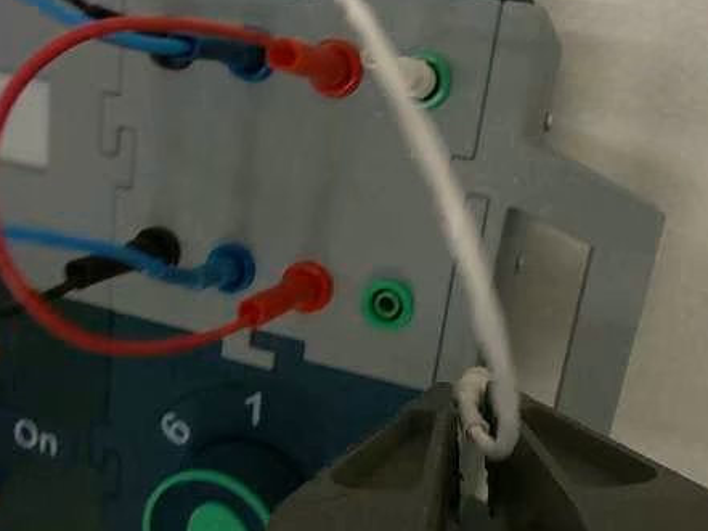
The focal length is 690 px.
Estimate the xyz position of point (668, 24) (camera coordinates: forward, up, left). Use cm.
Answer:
(22.3, 8.2, -10.7)

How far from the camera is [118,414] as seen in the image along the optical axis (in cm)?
22.3

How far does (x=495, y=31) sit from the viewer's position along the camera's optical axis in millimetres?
161

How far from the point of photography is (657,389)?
0.246 meters

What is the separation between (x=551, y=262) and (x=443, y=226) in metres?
0.089

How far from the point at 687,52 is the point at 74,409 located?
0.235 metres

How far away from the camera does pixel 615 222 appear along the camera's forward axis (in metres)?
0.159

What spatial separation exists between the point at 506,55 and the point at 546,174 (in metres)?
0.030

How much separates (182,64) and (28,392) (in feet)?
0.396

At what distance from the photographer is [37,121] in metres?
0.212

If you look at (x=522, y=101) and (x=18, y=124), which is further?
(x=18, y=124)

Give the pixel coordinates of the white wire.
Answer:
(458,210)

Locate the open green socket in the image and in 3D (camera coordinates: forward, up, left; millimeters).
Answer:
[386,305], at (183, -11, -9)

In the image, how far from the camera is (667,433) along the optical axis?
24.7cm

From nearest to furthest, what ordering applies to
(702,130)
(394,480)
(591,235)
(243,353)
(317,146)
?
(394,480)
(591,235)
(317,146)
(243,353)
(702,130)

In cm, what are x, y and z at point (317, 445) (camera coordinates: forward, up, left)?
(20.0, -5.2, 1.0)

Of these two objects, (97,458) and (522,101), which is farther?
(97,458)

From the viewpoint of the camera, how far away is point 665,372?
0.243 meters

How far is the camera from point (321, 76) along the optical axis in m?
0.165
